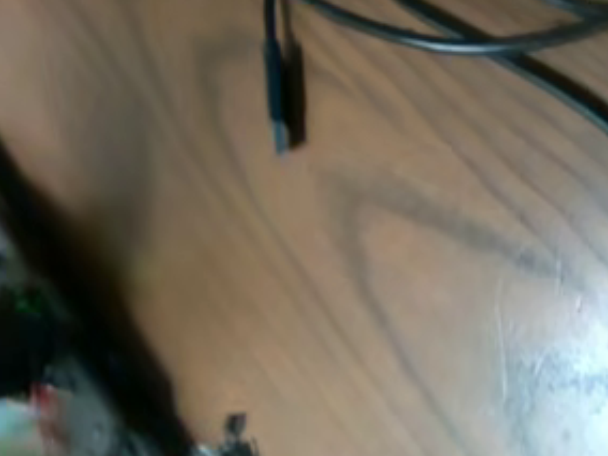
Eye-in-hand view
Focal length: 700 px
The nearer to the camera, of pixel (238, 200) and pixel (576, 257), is pixel (576, 257).
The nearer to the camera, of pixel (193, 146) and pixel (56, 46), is pixel (193, 146).
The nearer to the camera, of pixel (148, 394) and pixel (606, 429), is pixel (606, 429).
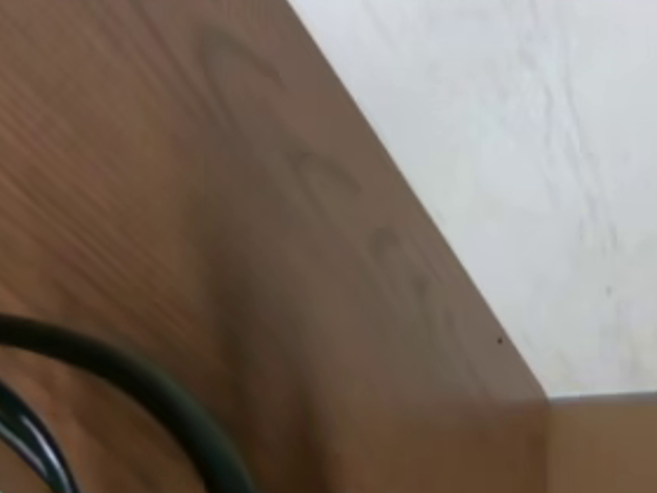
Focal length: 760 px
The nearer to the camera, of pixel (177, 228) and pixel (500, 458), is pixel (177, 228).
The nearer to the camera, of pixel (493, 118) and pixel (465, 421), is pixel (493, 118).
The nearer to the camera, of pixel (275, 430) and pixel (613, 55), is pixel (275, 430).
